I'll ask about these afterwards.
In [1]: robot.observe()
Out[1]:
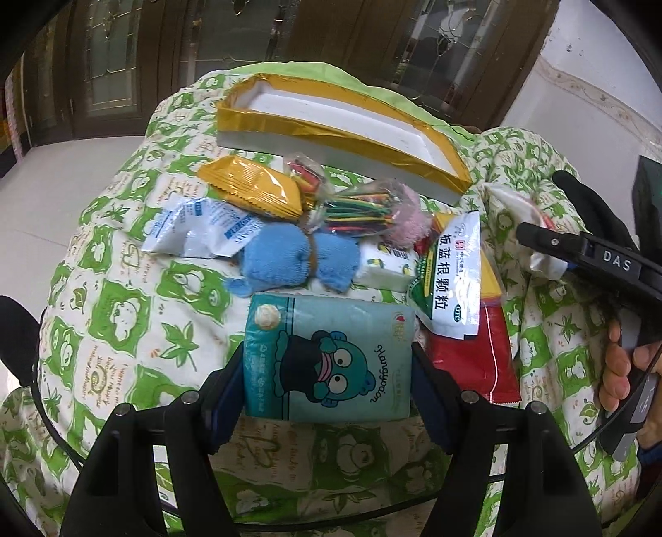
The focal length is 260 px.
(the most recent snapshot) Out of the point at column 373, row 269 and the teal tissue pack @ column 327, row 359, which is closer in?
the teal tissue pack @ column 327, row 359
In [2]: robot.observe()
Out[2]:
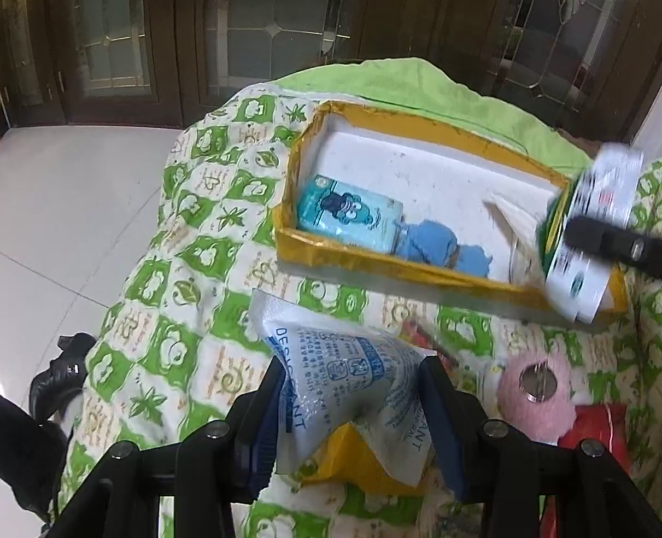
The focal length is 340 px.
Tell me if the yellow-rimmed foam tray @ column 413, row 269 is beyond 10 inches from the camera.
no
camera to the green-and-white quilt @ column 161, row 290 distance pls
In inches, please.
8.5 inches
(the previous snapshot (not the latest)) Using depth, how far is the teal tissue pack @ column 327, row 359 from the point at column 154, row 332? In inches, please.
3.7 inches
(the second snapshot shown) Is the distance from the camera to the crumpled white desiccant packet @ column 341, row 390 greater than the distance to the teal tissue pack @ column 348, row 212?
no
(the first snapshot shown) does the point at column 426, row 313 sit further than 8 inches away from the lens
no
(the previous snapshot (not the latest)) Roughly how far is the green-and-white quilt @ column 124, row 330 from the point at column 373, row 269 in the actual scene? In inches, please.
6.1 inches
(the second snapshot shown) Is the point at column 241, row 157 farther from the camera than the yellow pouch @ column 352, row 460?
yes
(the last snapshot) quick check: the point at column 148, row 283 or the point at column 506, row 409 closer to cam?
the point at column 506, row 409
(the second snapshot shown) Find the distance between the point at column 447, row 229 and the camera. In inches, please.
8.9 inches
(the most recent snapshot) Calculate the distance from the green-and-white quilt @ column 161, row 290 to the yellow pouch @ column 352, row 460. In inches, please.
6.6 inches
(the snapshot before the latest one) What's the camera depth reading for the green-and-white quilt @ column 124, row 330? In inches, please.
4.1 inches
